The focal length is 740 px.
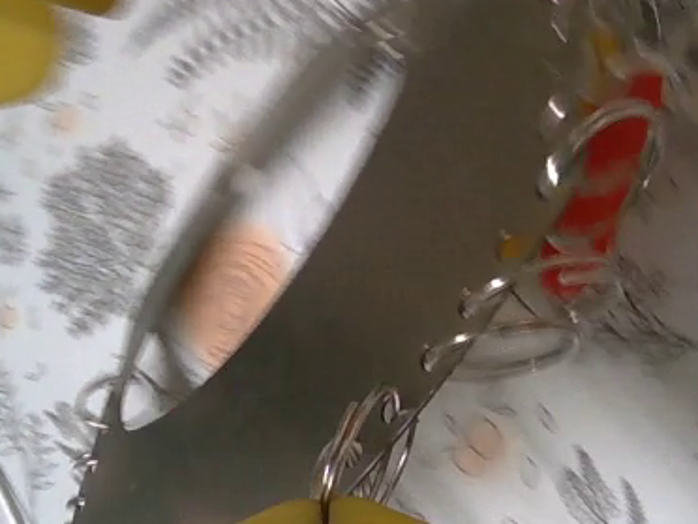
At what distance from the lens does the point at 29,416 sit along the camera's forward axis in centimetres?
24.0

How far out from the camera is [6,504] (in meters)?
0.244

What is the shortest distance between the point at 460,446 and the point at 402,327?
0.030 m

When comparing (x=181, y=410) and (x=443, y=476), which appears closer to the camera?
(x=443, y=476)

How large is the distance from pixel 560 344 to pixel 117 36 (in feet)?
0.544

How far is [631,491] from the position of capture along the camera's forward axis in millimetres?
148

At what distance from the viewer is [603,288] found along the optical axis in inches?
6.01

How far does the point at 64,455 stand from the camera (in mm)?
230

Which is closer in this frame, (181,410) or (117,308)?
(181,410)

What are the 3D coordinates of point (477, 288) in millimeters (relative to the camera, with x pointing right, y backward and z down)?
(27, -156, 6)

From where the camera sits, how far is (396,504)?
17.2 cm

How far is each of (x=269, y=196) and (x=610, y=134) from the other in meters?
0.089

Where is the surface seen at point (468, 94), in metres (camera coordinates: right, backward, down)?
(0.027, -0.167, -0.038)

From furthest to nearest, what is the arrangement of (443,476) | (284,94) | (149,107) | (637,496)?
(149,107)
(284,94)
(443,476)
(637,496)

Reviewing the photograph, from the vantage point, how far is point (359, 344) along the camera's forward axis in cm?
16.8

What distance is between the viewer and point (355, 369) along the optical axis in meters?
0.167

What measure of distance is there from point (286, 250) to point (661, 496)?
10.3 cm

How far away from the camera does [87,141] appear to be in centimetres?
23.4

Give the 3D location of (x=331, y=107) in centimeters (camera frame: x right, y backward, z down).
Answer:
(-0.5, -18.8, -4.0)

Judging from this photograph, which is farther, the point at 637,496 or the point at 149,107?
the point at 149,107

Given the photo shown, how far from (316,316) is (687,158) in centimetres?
8.8

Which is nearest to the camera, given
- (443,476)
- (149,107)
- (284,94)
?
(443,476)

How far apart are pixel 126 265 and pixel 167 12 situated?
0.257 ft
